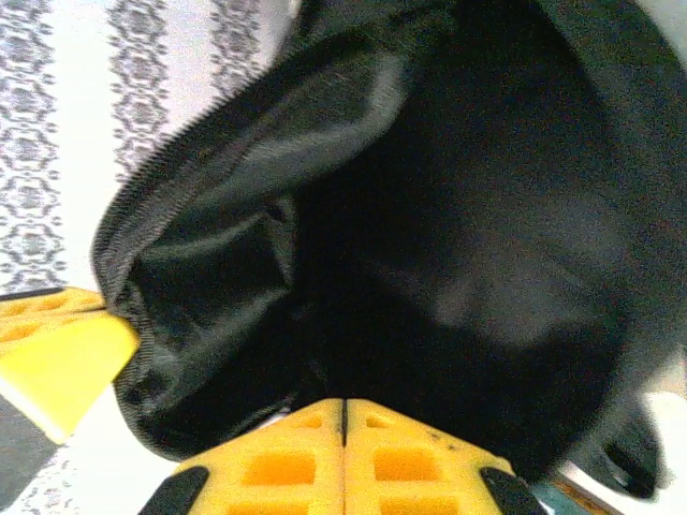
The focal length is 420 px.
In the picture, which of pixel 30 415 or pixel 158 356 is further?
pixel 158 356

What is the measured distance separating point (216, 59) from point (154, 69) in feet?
0.29

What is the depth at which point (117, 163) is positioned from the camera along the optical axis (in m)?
0.58

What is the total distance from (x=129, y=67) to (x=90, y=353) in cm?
56.8

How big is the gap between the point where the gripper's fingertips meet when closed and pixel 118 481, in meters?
0.68

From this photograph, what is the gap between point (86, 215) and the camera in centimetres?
56.7

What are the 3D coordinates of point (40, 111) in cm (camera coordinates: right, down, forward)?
(-38.5, -19.2, 52.9)

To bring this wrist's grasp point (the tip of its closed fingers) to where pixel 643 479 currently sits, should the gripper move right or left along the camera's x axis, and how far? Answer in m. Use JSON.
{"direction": "right", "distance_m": 0.147}

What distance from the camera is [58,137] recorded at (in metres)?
0.54

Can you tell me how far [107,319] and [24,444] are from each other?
43 mm

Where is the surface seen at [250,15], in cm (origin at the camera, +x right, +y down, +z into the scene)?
(-14.1, -37.4, 63.5)

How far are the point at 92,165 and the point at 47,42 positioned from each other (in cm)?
15.5

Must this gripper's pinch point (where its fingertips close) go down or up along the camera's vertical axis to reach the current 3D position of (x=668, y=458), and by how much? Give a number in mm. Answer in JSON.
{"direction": "down", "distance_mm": 56}

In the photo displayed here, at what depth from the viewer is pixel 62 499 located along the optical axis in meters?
0.58

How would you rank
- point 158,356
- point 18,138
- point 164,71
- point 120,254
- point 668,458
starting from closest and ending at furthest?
point 120,254, point 158,356, point 668,458, point 18,138, point 164,71

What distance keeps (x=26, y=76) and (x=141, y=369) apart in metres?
0.56

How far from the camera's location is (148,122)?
1.933ft

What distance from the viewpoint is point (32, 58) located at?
0.52 m

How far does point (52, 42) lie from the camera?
1.727 ft

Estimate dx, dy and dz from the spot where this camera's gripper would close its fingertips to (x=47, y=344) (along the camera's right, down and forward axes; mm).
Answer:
(-89, -11, 31)

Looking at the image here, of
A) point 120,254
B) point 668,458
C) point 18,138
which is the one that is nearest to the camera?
point 120,254

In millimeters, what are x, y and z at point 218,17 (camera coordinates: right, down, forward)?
(-184, -359, 614)

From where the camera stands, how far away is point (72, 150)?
551mm

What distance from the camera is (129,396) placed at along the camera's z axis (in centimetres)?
15.0

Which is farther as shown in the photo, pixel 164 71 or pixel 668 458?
pixel 164 71

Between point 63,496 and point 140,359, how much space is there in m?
0.61

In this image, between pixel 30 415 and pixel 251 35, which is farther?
pixel 251 35
